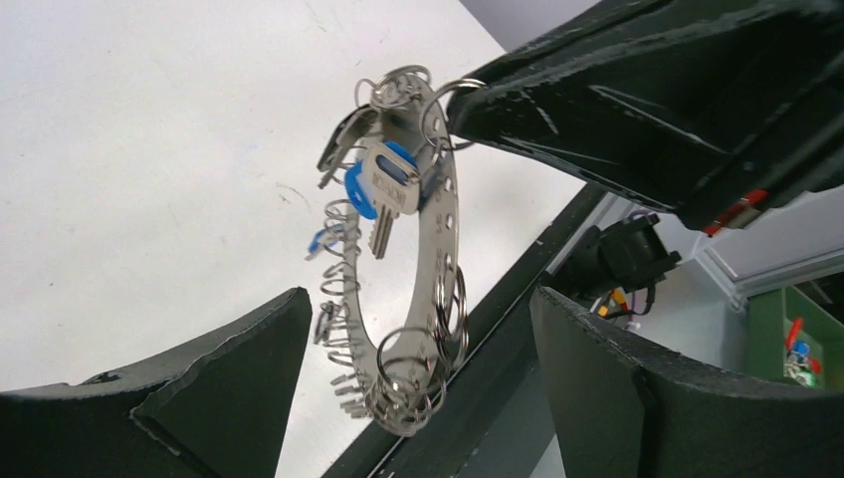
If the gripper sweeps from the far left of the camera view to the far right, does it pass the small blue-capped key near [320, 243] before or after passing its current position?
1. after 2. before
2
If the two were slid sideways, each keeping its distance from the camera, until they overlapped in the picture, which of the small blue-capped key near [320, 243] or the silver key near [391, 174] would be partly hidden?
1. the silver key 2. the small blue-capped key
2
